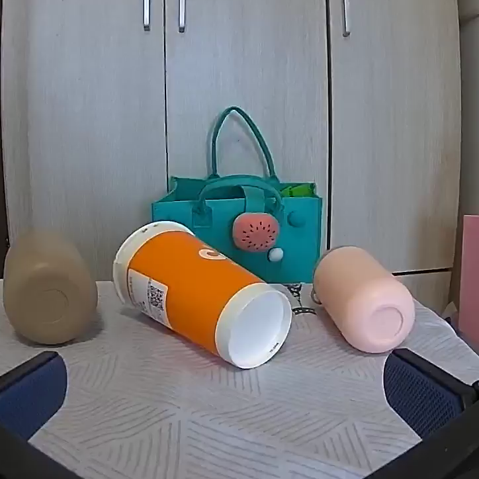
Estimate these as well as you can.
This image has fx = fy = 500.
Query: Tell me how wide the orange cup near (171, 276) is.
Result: approx. 6.5 centimeters
